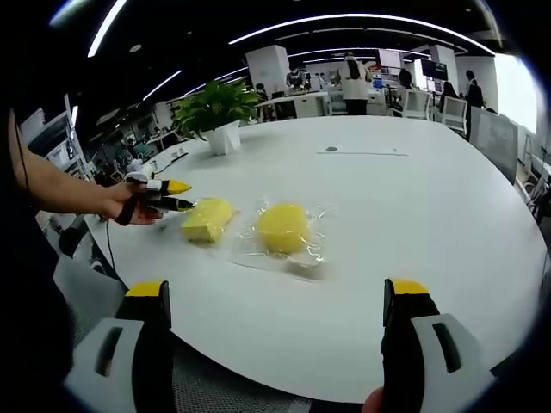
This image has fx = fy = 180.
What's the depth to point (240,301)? 216 millimeters
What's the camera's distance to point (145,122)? 4402 millimeters
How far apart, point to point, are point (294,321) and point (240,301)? 79 millimeters
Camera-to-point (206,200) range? 368 millimeters
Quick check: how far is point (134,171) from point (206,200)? 203 millimeters
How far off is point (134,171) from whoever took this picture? 329 millimeters
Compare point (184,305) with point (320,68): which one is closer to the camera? Point (184,305)
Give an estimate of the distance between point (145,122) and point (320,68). 6298 millimeters
